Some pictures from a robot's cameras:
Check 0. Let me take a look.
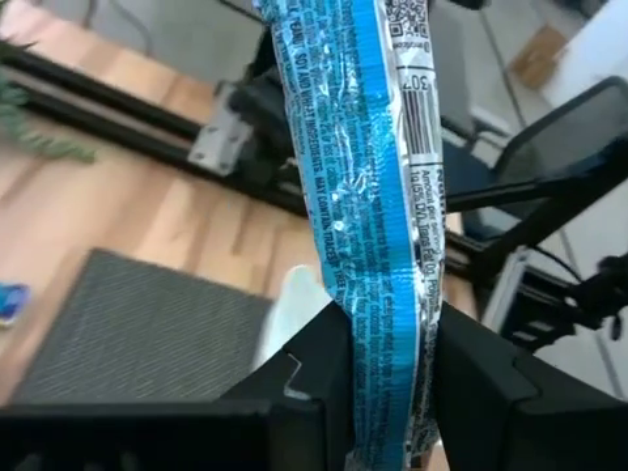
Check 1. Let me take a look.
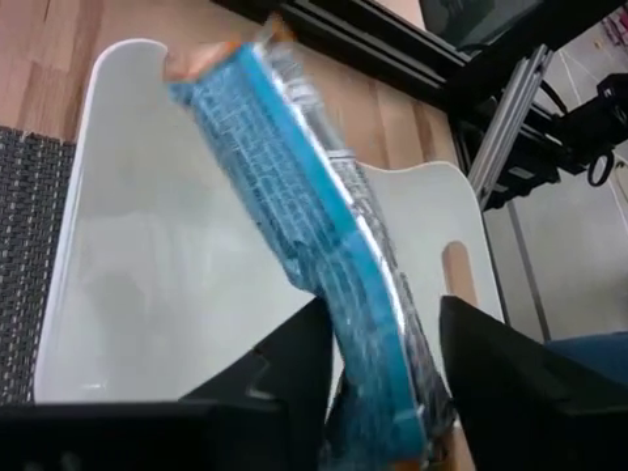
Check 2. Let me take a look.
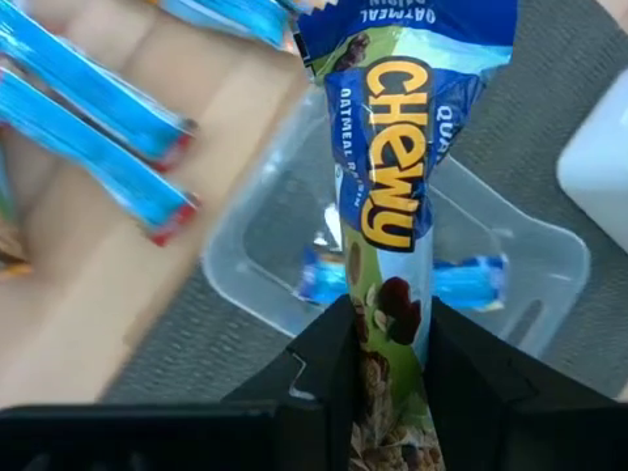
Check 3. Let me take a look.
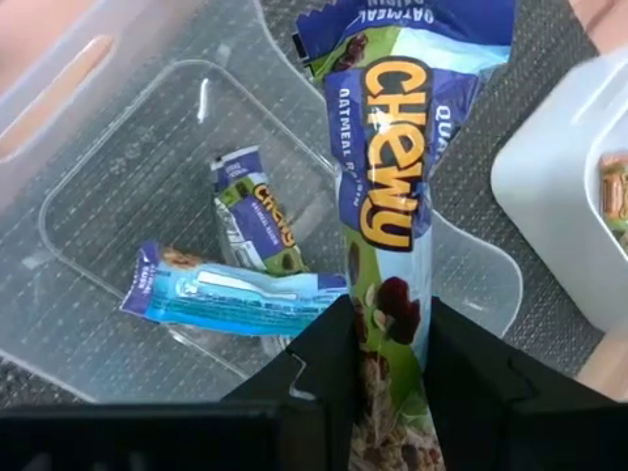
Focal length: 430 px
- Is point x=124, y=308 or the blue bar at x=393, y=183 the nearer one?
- the blue bar at x=393, y=183
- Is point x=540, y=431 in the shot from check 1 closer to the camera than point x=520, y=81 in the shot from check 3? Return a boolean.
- true
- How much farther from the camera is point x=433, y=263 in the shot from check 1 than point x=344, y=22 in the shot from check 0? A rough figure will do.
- 0.17 m
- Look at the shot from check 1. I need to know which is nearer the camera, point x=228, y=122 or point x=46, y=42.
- point x=228, y=122
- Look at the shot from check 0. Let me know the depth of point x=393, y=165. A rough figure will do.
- ~0.08 m
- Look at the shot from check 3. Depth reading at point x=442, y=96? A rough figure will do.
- ~0.07 m
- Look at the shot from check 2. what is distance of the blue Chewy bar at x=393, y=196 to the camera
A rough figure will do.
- ~0.07 m
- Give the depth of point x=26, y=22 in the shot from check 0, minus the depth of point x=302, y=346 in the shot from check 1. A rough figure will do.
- 0.48 m
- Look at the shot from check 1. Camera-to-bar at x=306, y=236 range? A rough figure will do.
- ~0.09 m
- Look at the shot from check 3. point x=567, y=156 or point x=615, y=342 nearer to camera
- point x=567, y=156
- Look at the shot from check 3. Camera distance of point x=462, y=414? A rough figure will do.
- ~0.07 m
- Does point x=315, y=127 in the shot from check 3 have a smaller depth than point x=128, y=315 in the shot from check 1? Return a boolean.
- false
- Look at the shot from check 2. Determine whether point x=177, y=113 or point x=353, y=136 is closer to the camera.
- point x=353, y=136
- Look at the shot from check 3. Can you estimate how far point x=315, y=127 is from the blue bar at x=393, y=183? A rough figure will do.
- ~0.17 m
